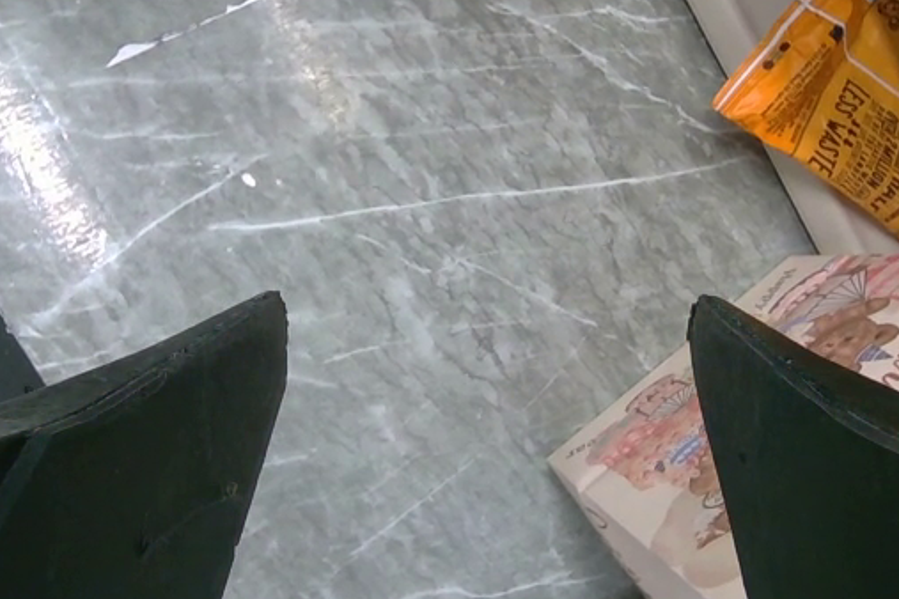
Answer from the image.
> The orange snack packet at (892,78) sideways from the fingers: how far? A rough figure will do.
That's 0.23 m right.
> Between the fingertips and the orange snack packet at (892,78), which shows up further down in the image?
In the image, the fingertips appear further down.
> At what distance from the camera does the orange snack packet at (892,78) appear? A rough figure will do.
0.42 m or so.
